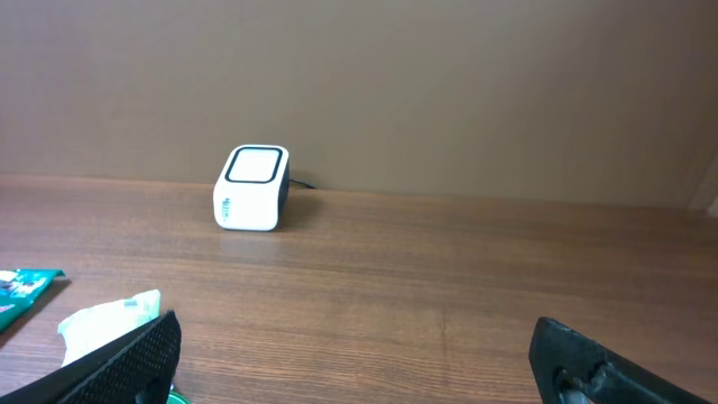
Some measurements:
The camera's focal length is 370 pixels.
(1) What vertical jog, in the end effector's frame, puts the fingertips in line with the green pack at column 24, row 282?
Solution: 6.2in down
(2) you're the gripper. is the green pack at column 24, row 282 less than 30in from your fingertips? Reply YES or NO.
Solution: YES
